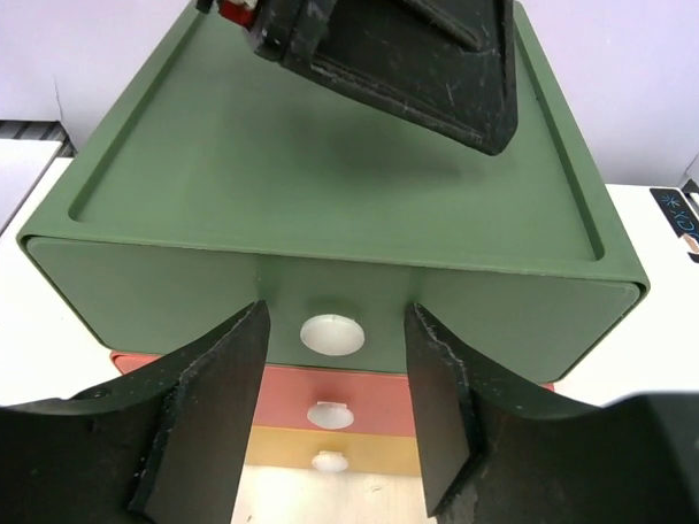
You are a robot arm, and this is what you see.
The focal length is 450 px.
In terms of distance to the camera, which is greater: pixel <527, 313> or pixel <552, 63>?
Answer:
Pixel <552, 63>.
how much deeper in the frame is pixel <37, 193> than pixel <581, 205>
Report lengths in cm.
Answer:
The gap is 30.5 cm.
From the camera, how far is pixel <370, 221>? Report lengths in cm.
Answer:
It's about 14.4 cm away.
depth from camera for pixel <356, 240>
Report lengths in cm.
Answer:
Approximately 13.8 cm.
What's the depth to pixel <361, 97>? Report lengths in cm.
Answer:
The depth is 10.6 cm.
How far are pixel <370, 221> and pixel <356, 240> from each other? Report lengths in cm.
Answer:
I get 1.0 cm.
